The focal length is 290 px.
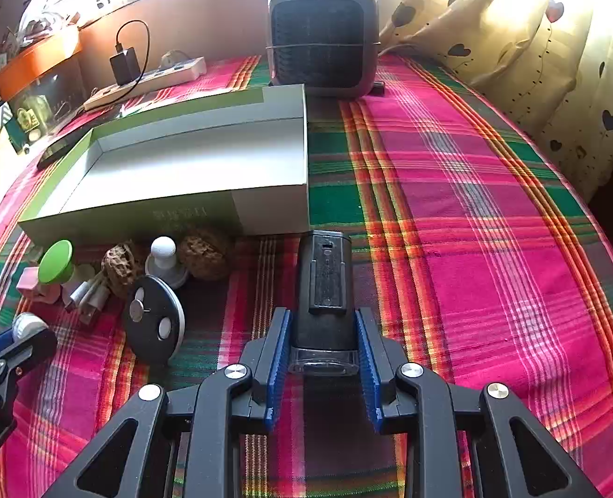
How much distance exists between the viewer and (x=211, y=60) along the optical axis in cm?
48.2

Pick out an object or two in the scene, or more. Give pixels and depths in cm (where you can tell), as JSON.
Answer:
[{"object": "small heater", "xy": [324, 38], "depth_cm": 22.5}, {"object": "heart-print curtain", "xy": [555, 47]}]

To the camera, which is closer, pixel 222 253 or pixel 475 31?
pixel 222 253

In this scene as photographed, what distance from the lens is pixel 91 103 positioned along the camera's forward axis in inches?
15.07

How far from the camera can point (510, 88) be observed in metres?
0.430

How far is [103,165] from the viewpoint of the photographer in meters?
0.238

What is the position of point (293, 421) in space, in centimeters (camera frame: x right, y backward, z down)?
(-0.6, -10.3, 7.1)

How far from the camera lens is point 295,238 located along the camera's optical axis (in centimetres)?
16.2

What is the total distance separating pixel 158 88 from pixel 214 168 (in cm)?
33.2

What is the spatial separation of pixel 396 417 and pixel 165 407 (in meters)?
0.062

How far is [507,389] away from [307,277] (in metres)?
0.088

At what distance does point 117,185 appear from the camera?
21.0 centimetres

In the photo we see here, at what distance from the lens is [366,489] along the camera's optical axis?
0.267ft

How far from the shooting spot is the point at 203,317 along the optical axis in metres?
0.135

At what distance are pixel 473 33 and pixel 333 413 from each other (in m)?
0.567

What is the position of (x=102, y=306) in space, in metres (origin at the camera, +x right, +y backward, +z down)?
(-0.121, -0.137, 0.035)

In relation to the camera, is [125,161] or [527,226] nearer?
[527,226]

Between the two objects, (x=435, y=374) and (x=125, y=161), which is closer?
(x=435, y=374)
